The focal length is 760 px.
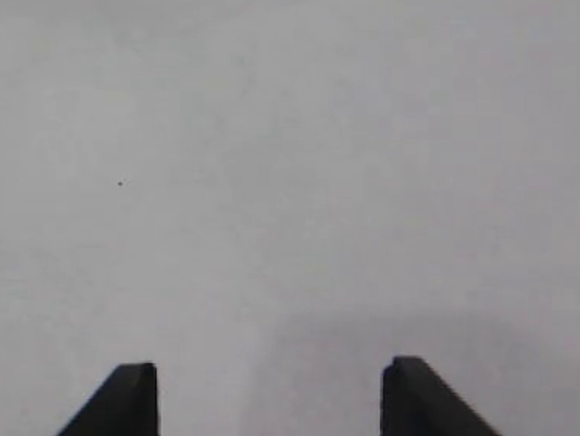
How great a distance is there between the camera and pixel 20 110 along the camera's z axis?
0.28 m

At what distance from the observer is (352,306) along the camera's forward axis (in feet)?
0.77

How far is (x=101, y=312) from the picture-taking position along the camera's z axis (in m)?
0.23

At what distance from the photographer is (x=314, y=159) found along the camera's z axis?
0.892ft

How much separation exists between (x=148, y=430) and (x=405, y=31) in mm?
243

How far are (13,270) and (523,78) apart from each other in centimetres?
20.1

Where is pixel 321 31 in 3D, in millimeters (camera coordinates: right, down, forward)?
(13, -77, 316)

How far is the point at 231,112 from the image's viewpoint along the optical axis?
285 mm

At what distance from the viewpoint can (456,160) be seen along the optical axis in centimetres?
27.3

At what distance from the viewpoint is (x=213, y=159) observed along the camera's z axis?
270 millimetres

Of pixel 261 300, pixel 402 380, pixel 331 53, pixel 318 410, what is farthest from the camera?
pixel 331 53

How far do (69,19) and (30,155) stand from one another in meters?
0.08

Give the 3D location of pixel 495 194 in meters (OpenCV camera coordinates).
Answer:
(0.070, -0.008, 0.265)

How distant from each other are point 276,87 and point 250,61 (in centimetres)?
1.9

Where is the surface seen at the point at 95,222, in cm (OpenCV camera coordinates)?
(-6.4, 0.2, 25.1)

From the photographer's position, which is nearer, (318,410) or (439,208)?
(318,410)

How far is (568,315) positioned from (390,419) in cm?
14.4

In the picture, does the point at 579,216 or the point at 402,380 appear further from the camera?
the point at 579,216

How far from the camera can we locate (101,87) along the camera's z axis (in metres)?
0.29

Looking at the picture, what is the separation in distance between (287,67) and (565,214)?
11.7 cm

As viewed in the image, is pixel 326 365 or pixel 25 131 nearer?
pixel 326 365

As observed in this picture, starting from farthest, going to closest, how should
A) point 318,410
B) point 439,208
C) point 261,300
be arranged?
point 439,208 > point 261,300 > point 318,410

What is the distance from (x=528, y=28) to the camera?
32.1 cm
